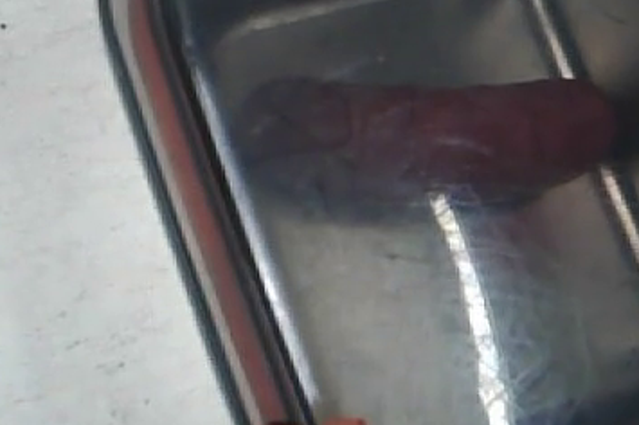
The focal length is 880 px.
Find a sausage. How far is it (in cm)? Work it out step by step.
Position in the image: (353, 143)
Edge pixels: (236, 140), (612, 140)
Apparent size = 612 - 236 = 376 px
Physical size ≈ 9.4 cm
Distance = focal length * physical size / apparent size = 880 * 9.4 / 376 = 22.0 cm
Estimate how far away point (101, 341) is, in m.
0.20
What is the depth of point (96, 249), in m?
0.20
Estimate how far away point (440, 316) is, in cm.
21.7
